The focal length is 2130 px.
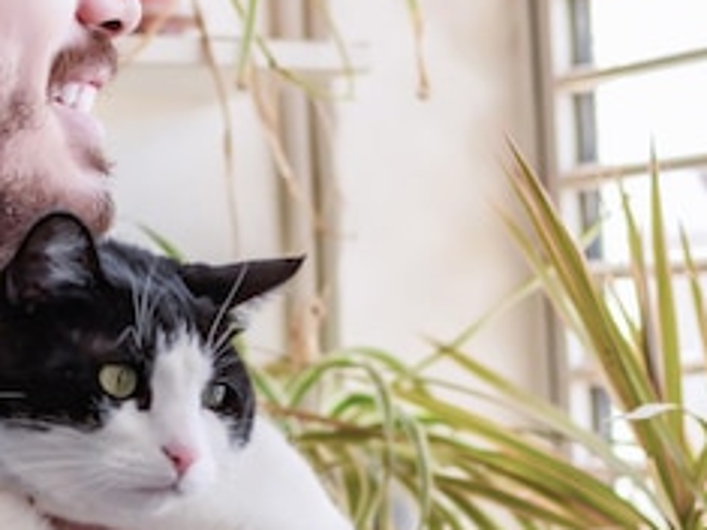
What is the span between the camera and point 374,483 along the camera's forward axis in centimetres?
200

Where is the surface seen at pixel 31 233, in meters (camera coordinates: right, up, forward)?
(-0.17, 0.02, 1.13)

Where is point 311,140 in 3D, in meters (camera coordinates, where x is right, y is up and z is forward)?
(-0.05, 0.14, 2.42)

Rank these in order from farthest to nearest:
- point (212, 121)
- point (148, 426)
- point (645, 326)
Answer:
point (212, 121) → point (645, 326) → point (148, 426)

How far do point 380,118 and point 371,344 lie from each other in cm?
26

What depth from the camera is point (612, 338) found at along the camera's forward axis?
72.7 inches

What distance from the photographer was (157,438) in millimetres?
1121

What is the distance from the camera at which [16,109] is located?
1200mm

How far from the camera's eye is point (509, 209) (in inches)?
100

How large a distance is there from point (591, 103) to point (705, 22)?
0.21 metres

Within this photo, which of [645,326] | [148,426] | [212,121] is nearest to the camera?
[148,426]

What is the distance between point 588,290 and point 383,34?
0.69 metres

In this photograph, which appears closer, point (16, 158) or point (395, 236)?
point (16, 158)

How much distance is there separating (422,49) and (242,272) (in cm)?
129

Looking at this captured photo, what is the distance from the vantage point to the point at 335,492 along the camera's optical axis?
2.01m

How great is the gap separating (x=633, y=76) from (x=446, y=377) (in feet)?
1.32

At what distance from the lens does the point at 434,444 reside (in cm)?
197

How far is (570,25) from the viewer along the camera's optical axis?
2530 mm

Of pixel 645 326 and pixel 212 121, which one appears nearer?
pixel 645 326

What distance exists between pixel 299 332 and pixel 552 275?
0.34m

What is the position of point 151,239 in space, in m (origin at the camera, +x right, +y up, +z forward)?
(-0.22, 0.03, 2.29)

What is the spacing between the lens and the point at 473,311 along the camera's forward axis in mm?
2518

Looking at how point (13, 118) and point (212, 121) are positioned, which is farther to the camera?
point (212, 121)
